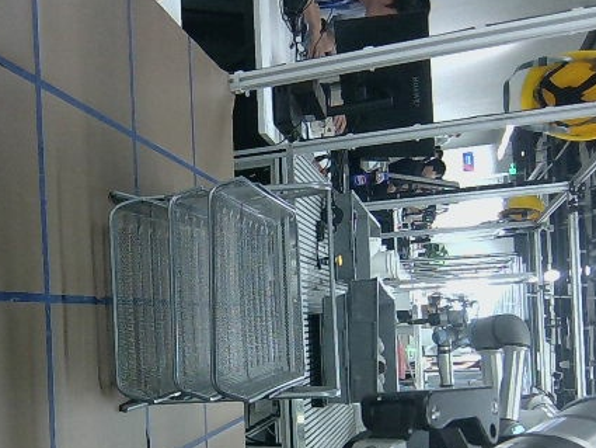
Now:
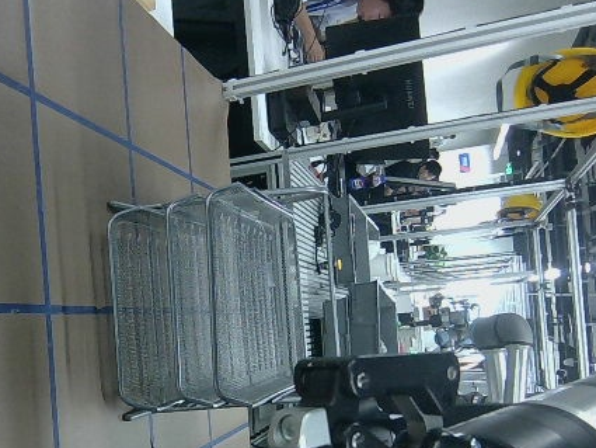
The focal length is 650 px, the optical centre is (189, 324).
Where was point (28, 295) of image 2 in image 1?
[28, 284]
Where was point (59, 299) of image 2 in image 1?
[59, 289]
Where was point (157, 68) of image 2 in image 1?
[164, 58]
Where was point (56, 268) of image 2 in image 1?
[57, 258]
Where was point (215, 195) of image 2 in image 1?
[218, 189]
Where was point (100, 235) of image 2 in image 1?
[101, 225]
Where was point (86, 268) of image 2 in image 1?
[86, 258]
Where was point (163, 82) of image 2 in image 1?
[169, 72]
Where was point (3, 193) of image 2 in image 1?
[6, 180]
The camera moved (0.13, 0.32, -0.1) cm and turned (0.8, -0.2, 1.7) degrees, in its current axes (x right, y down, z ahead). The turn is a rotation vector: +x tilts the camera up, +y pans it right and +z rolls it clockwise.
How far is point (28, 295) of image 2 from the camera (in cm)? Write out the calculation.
Same point in image 1: (28, 284)
Lens distortion: small
Without the rotation = (28, 284) rotated by (-0.8, 0.2, -1.7) degrees = (30, 298)
Shift in y = 298 - 295 = 3 px, too small to triangulate
Depth by eye: about 68.7 cm
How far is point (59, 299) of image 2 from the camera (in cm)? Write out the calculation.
Same point in image 1: (59, 289)
Lens distortion: small
Without the rotation = (59, 289) rotated by (-0.8, 0.2, -1.7) degrees = (61, 302)
Shift in y = 302 - 299 = 3 px, too small to triangulate
Depth by eye: about 74.1 cm
